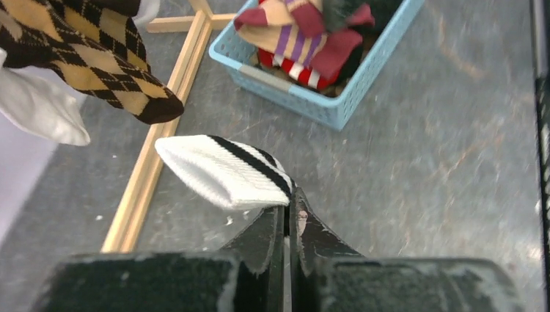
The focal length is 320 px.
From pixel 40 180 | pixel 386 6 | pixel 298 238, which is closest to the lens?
pixel 298 238

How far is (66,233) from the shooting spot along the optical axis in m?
0.475

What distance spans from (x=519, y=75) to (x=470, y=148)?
13.1 centimetres

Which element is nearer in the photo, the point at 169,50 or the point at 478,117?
the point at 478,117

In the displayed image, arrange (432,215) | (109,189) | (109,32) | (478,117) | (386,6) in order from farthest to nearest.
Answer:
(109,189), (386,6), (478,117), (432,215), (109,32)

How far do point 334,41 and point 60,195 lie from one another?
47.2 centimetres

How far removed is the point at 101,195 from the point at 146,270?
519 mm

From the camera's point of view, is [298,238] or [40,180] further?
[40,180]

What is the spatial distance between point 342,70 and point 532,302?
0.323m

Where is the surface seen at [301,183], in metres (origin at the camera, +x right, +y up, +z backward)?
(0.035, -0.035, -0.412)

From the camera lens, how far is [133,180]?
1.412ft

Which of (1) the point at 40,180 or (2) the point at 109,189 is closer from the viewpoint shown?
(2) the point at 109,189

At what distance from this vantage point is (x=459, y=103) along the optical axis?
40.2cm

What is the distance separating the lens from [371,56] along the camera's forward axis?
371 millimetres

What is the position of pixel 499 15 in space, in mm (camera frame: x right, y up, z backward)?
(330, 207, -443)

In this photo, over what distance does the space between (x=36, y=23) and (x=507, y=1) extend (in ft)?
1.909

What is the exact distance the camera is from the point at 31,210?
1.679ft

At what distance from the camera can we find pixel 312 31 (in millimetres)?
397

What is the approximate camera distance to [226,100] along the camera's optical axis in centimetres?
50.5

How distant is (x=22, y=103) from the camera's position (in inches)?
11.70

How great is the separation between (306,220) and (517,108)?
1.356 feet

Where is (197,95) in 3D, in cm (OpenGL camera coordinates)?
(-12.6, 9.8, -52.5)

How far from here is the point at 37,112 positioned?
1.021 feet
